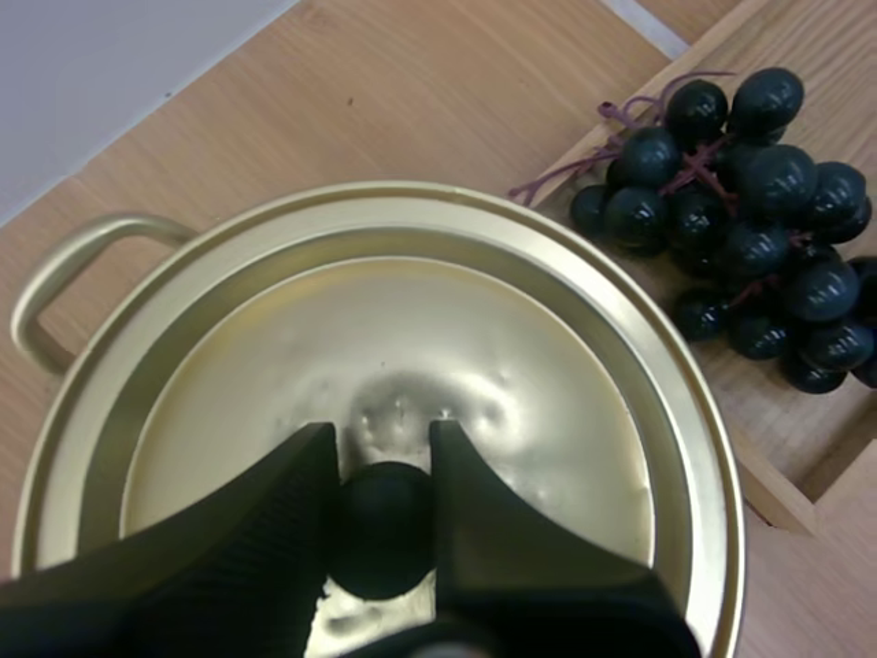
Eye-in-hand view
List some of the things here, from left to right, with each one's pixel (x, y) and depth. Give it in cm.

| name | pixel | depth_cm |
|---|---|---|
| dark grape bunch | [705, 178] | 18.9 |
| wooden tray | [792, 446] | 20.2 |

